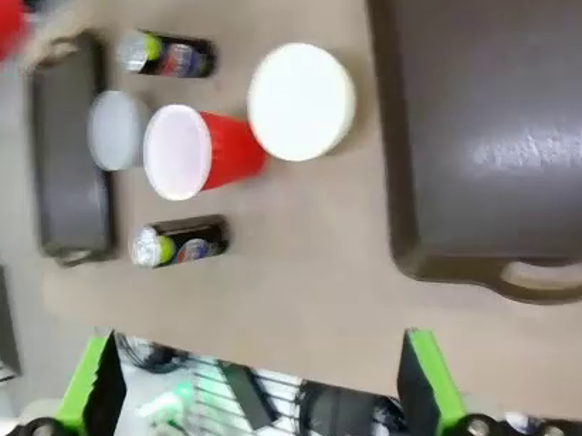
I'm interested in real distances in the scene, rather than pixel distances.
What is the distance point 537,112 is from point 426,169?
0.12 meters

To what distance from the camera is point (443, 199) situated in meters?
0.45

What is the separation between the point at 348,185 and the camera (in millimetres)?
518

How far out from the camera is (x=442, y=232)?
0.46 meters

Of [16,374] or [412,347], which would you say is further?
[16,374]

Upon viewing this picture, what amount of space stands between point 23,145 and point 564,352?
131.37 inches

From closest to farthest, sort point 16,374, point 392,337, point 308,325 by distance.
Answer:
point 392,337, point 308,325, point 16,374

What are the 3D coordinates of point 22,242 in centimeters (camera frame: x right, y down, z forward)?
(-182.7, 17.7, 317.9)

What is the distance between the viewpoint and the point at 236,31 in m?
0.59

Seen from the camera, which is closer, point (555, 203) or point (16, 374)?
point (555, 203)

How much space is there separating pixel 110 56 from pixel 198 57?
0.865 ft

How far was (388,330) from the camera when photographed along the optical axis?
1.672 feet

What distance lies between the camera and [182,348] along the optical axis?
727mm

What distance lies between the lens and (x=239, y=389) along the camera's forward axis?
0.85 meters

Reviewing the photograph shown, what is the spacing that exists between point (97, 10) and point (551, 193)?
0.74 m

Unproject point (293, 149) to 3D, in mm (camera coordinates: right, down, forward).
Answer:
(2, -66, 496)

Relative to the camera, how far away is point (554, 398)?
15.96 inches

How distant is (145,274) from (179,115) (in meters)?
0.34

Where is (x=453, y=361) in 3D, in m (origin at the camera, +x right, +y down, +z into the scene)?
(0.157, 0.137, 0.466)

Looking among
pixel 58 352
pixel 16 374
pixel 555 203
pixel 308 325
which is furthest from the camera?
pixel 16 374

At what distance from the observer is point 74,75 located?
0.84 m

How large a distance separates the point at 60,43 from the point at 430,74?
2.239ft

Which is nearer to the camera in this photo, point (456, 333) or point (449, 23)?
point (449, 23)
